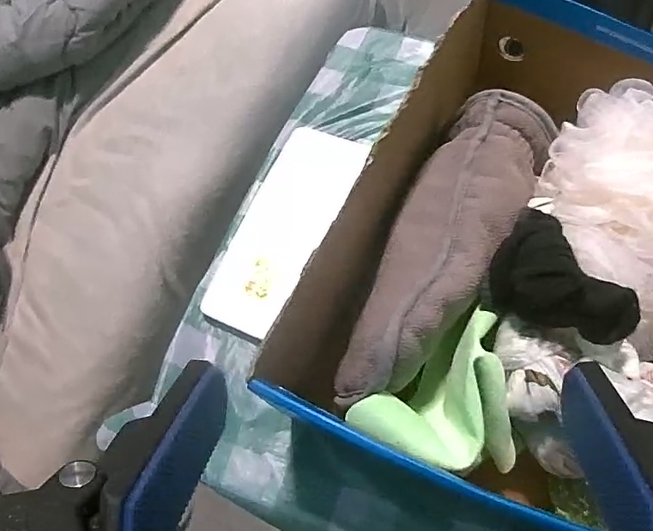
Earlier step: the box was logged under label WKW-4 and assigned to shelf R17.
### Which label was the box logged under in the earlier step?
Label WKW-4

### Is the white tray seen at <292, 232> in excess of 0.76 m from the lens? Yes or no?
no

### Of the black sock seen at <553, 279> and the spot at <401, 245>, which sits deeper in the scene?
The spot at <401, 245> is the farther one.

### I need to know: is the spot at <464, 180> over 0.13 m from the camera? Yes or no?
yes

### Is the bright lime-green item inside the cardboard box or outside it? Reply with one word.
Inside

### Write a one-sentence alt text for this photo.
A robot gripper reaches toward a blue-edged cardboard box of soft items, standing on a green and white checked surface.

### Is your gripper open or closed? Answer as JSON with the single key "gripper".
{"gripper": "open"}

